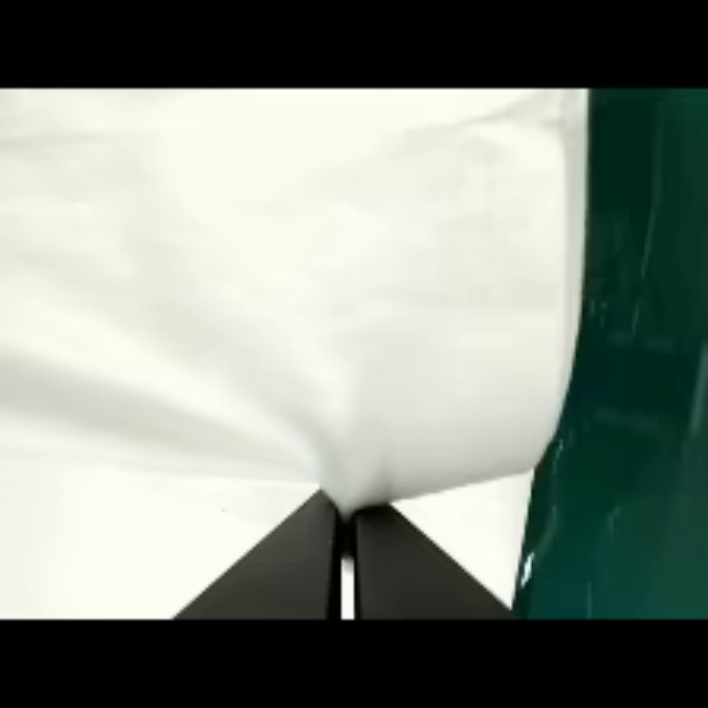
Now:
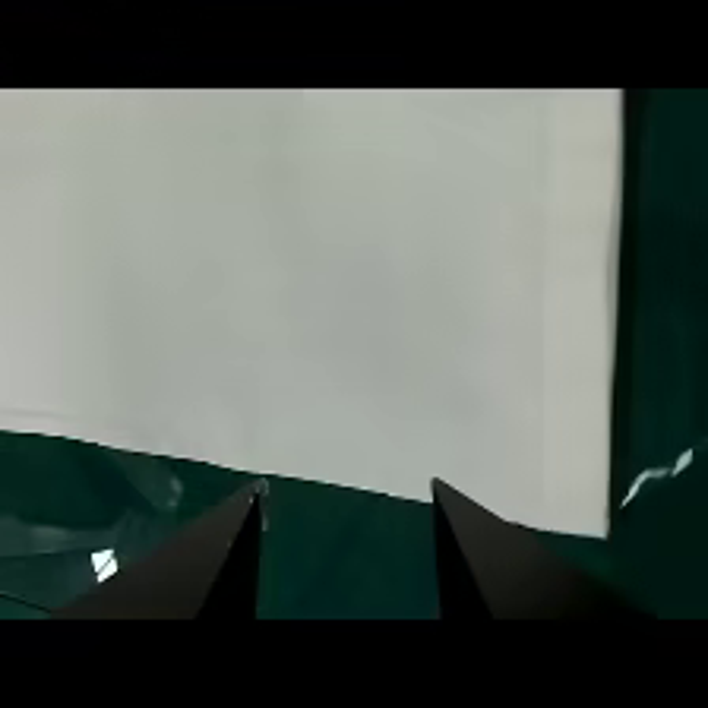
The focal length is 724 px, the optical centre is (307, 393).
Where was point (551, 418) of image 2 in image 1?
out of view
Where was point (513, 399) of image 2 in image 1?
out of view
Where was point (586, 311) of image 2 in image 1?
out of view
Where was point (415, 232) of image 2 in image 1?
out of view
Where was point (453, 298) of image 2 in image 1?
out of view
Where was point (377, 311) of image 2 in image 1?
out of view
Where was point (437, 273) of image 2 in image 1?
out of view
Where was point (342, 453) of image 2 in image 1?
out of view
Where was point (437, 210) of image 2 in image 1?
out of view
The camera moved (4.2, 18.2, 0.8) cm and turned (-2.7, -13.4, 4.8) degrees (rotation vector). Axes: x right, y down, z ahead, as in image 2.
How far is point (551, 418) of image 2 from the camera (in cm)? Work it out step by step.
Match in image 1: out of view, so can't triangulate
Depth by eye ≈ 28.1 cm
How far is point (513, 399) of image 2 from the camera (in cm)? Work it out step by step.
Match in image 1: out of view, so can't triangulate
Depth by eye ≈ 28.5 cm
